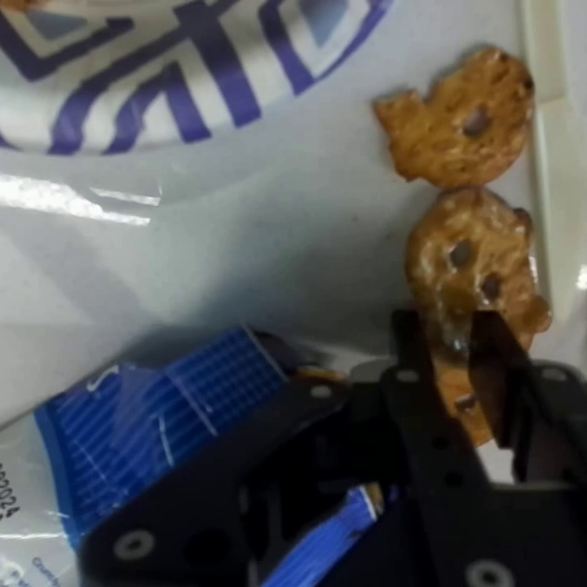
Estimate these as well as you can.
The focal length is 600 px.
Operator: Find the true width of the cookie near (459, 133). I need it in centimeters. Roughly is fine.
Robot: Something like 4 cm.
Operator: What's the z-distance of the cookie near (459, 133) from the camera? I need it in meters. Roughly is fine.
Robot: Its depth is about 0.16 m.
